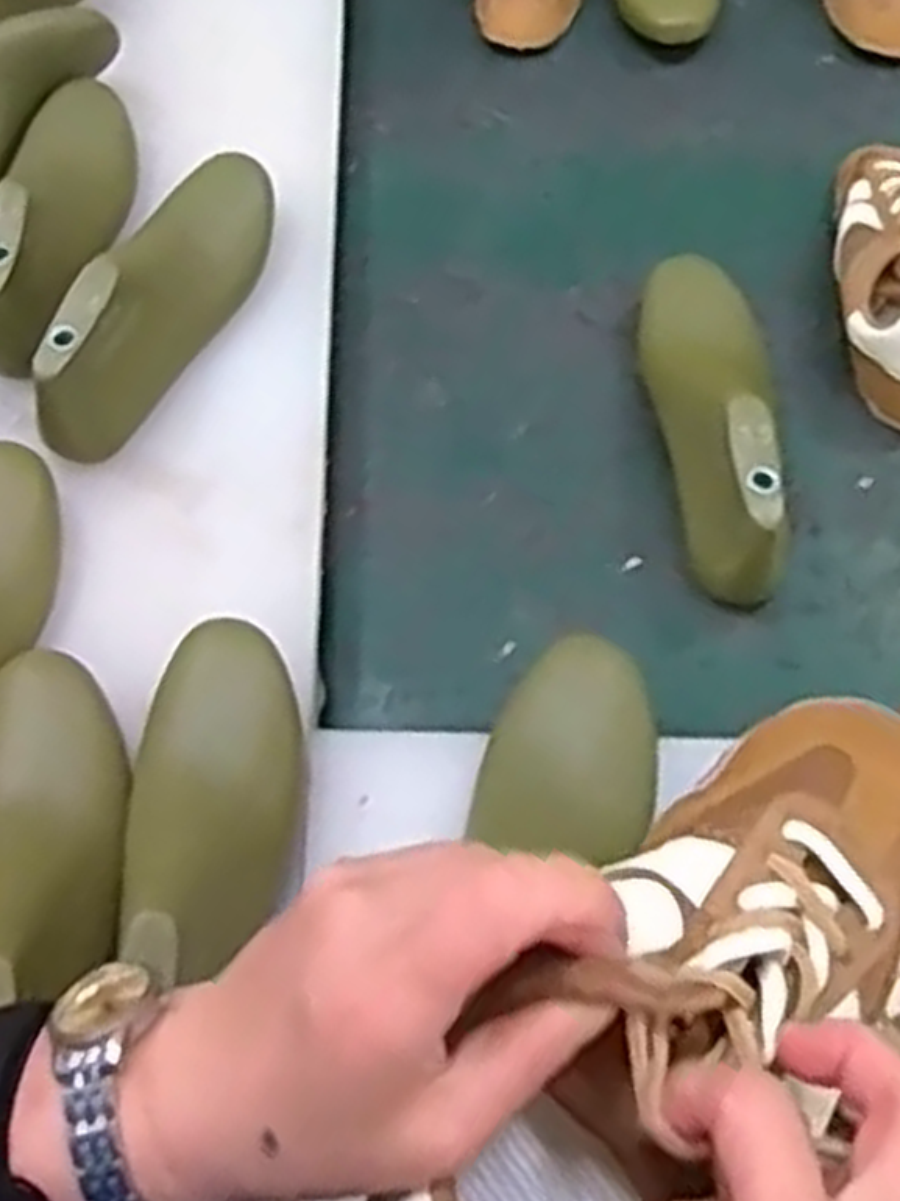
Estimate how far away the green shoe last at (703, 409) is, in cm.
71.1
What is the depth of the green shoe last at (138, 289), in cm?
72.4
